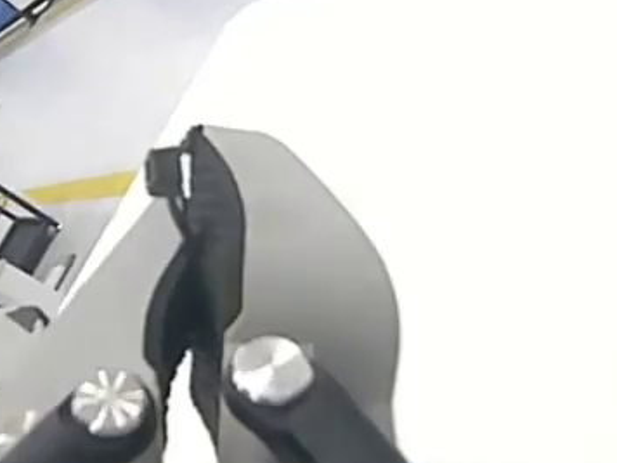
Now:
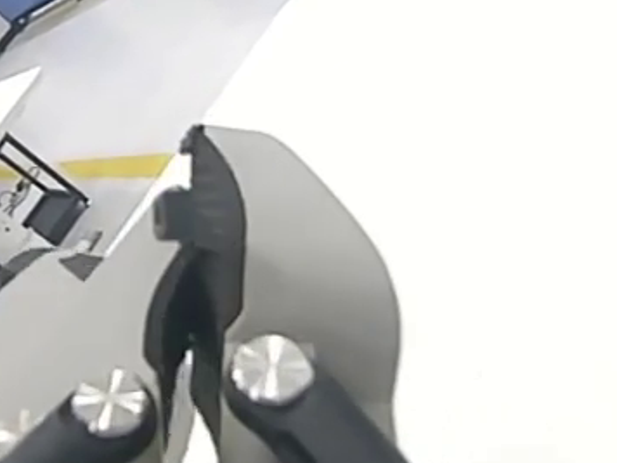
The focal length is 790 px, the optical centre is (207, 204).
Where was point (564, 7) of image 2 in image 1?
[487, 16]
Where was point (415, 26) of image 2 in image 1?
[354, 41]
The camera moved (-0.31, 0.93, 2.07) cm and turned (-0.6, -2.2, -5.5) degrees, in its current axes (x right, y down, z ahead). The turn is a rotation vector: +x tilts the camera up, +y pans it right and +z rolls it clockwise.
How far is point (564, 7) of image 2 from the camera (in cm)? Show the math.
Match in image 1: (487, 16)
Lens distortion: small
With the camera's turn undone = (487, 16) rotated by (0.6, 2.2, 5.5) degrees = (540, 34)
Parallax in y = 34 - 7 = 27 px
Pixels from centre = 34 - 204 = -170 px
Depth = (focal length * move down - pixels from centre * move ahead) / parallax = (790 * 0.93 - (-170) * 2.07) / 27 = (734.7 - (-351.9)) / 27 = 1086.6 / 27 = 40.2 cm
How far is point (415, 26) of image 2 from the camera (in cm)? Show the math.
Match in image 1: (354, 41)
Lens distortion: small
With the camera's turn undone = (354, 41) rotated by (0.6, 2.2, 5.5) degrees = (401, 47)
Parallax in y = 47 - 26 = 21 px
Pixels from centre = 47 - 204 = -157 px
Depth = (focal length * move down - pixels from centre * move ahead) / parallax = (790 * 0.93 - (-157) * 2.07) / 21 = (734.7 - (-324.99)) / 21 = 1059.69 / 21 = 50.5 cm
